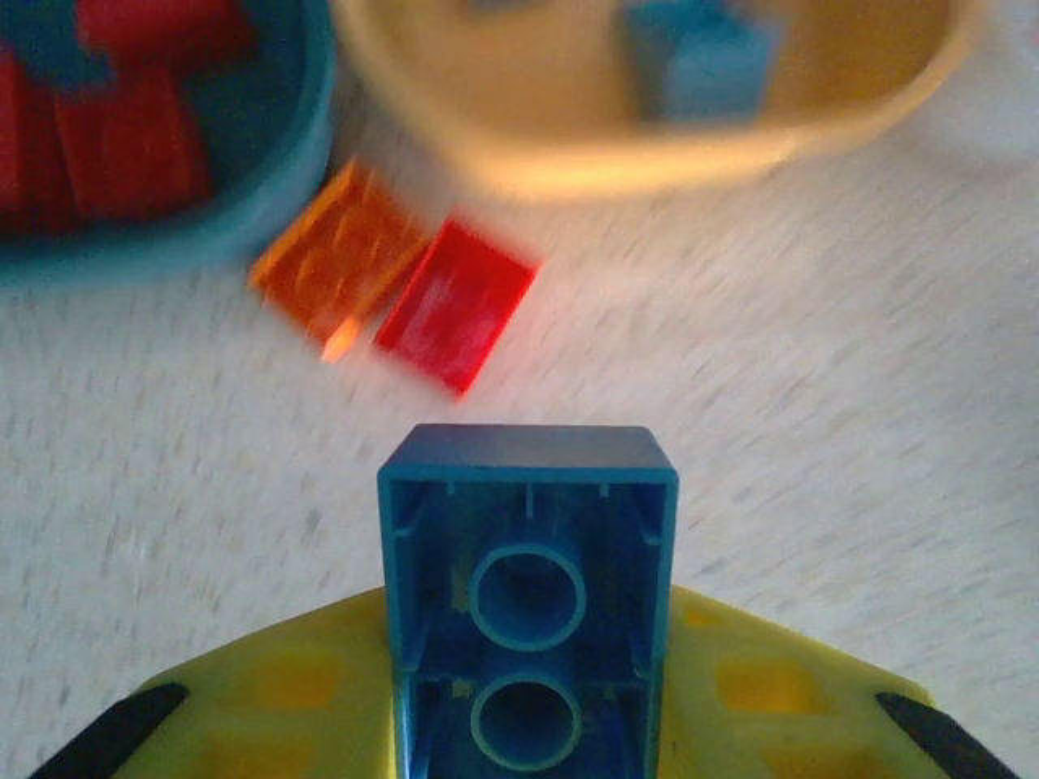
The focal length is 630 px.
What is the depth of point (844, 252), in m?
0.222
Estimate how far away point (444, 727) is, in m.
0.084
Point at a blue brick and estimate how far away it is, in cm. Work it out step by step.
Position in the image: (528, 536)
Edge pixels: (388, 602), (666, 602)
Span in the image = 666 - 388 = 278 px
Physical span ≈ 3.1 cm
Depth = focal length · physical span / span in the image = 630 · 3.1 / 278 = 7.0 cm
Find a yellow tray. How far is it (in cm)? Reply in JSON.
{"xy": [517, 93], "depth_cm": 20.9}
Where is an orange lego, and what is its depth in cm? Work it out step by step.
Position in the image: (341, 260)
Edge pixels: (290, 317), (396, 203)
Span in the image = √((396 - 290)² + (317 - 203)²) = 156 px
Physical span ≈ 4.6 cm
Depth = focal length · physical span / span in the image = 630 · 4.6 / 156 = 18.6 cm
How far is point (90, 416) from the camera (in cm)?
20.0
